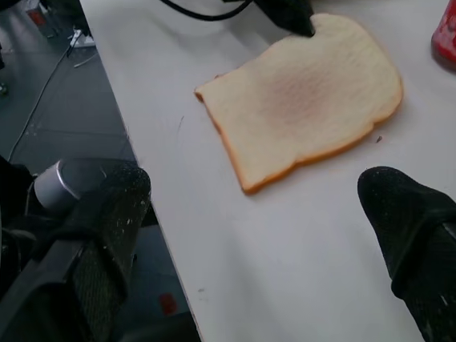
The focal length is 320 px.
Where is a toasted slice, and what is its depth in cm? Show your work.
Pixel: (303, 102)
Edges: (226, 147), (382, 50)
Size in the image = sqrt((382 - 226)^2 + (147 - 50)^2) = 184 px
True size: about 15.4 cm
Depth = focal length * true size / size in the image = 320 * 15.4 / 184 = 26.8 cm
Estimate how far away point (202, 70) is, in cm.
30.1
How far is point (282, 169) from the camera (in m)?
0.227
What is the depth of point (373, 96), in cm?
24.0
